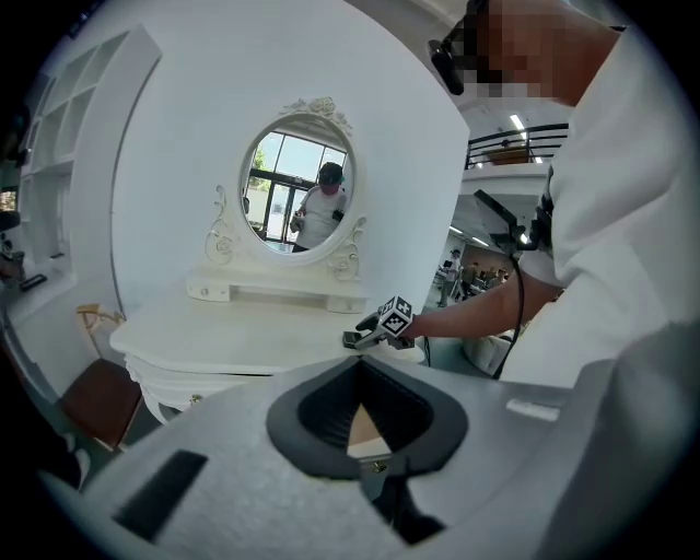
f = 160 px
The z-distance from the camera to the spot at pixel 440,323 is 39.3 centimetres.
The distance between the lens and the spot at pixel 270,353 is 38.1 centimetres.
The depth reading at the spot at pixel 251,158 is 46.3 centimetres.
